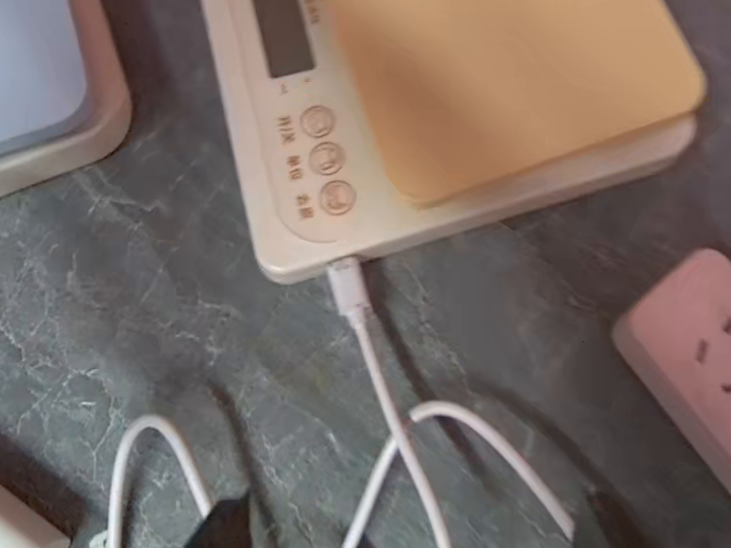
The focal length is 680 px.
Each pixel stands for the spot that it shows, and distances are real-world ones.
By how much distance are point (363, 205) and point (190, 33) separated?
0.109 m

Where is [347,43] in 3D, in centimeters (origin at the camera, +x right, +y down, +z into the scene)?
(-0.6, -8.0, 24.5)

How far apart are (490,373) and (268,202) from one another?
99 mm

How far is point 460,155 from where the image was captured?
23.5cm

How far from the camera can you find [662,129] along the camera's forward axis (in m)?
0.247

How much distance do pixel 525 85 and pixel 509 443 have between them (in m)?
0.118

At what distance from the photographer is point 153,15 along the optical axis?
283mm

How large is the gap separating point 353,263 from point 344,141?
43mm

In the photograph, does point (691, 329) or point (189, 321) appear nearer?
point (691, 329)

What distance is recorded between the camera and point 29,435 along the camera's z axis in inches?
9.80

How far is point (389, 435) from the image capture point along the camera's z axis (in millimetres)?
248

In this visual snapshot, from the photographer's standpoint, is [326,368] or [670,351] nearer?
[670,351]

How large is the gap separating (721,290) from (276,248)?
6.08 inches

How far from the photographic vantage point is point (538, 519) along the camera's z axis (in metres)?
0.242

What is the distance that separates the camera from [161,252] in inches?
10.31

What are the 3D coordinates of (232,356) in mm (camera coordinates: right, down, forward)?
(-47, 25, 254)

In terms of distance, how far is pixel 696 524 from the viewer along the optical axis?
0.794 feet

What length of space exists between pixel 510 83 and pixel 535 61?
1.4 cm

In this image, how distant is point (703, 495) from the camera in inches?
9.61

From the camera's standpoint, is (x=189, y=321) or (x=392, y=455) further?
(x=189, y=321)

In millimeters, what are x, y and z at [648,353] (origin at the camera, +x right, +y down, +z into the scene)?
(94, 23, 227)
